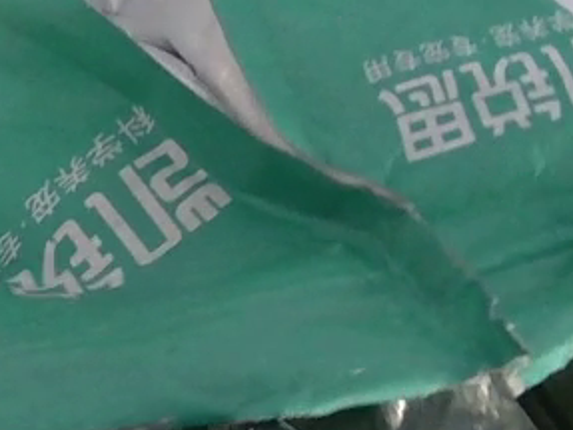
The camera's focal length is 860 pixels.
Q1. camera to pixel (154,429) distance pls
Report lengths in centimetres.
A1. Depth: 10.1 cm.

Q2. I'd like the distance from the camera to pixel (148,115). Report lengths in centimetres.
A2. Roughly 14.9 cm.

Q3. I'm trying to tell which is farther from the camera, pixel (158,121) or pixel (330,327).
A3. Pixel (158,121), by depth.

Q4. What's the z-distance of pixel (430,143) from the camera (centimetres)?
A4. It's roughly 13.6 cm from the lens.

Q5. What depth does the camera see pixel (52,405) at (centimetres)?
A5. 9.9 cm from the camera.

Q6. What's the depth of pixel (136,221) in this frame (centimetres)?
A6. About 13.5 cm from the camera.

